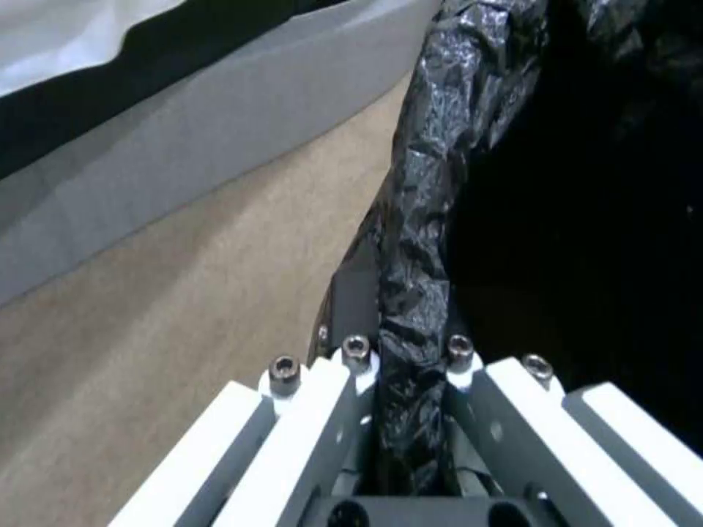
Operator: The spot at x=234, y=141 is how far from the camera?
Robot: 57.8 cm
Operator: Could you estimate how far the spot at x=114, y=299 is from the camera?
Robot: 48.3 cm
Operator: Could you estimate how far the spot at x=306, y=131 is from the camera?
Robot: 70.1 cm
Operator: From this vantage point, how far off is the spot at x=81, y=243?
Robot: 47.2 cm
Operator: Judging by depth only, is the spot at x=444, y=84 nearer to the viewer than the spot at x=116, y=301? (Y/N)
Robot: Y
Operator: Quick one: depth of the spot at x=222, y=90?
Robot: 50.7 cm
Operator: What distance separates the spot at x=234, y=141 from the spot at x=114, y=299?
Robot: 24.7 cm
